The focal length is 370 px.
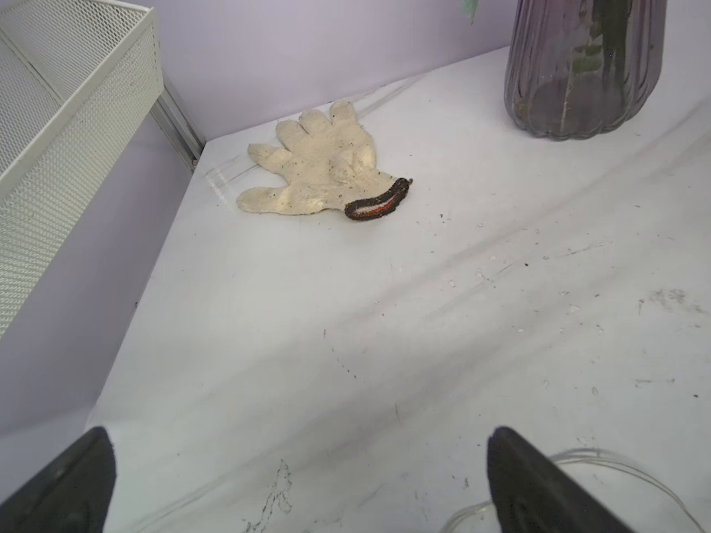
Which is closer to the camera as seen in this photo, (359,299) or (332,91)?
(359,299)

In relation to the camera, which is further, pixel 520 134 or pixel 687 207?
pixel 520 134

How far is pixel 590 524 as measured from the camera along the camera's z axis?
0.078 metres

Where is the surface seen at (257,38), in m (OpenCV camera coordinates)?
(-0.122, -0.265, 0.429)

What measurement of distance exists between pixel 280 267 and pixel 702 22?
42.2 centimetres

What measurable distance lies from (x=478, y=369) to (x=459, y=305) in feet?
0.135

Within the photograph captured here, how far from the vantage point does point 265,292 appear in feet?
1.025

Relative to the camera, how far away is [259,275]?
1.069ft

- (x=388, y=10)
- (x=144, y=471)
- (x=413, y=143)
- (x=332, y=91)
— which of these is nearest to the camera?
(x=144, y=471)

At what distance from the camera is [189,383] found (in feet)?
0.922

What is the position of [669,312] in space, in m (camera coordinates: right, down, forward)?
(0.167, 0.022, 0.228)

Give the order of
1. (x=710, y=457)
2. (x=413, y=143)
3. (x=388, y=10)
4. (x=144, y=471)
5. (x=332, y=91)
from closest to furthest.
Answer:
1. (x=710, y=457)
2. (x=144, y=471)
3. (x=413, y=143)
4. (x=388, y=10)
5. (x=332, y=91)

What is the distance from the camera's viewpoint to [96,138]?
21.0 cm

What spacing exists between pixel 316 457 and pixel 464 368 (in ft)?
0.333

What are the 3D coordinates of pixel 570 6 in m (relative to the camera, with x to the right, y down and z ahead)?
(0.141, -0.163, 0.257)

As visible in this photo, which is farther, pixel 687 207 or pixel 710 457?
pixel 687 207

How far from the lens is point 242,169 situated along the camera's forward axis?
436 millimetres

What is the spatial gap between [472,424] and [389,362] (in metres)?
0.057

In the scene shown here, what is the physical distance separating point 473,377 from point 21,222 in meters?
0.252

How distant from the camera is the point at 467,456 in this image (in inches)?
8.33

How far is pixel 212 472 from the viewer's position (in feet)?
0.786

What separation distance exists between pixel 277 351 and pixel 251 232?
5.26 inches

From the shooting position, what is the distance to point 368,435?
0.229 m
